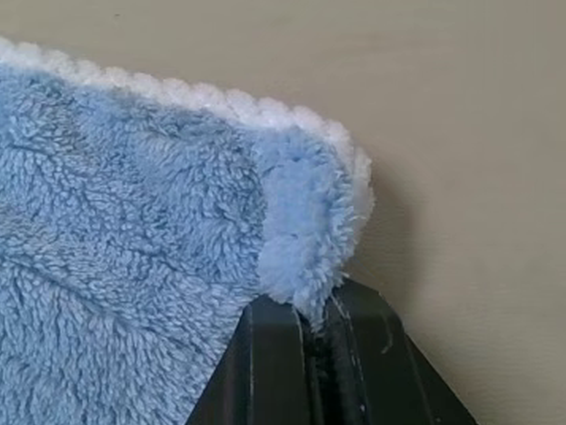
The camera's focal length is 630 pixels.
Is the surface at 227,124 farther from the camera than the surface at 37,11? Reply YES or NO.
NO

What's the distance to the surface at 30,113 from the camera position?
Depth: 11.0 centimeters.

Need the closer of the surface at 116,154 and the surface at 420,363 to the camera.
The surface at 420,363 is nearer the lens.

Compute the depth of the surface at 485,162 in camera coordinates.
It's 11.1 centimeters away.

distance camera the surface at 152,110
Estimated at 11.0 centimeters.

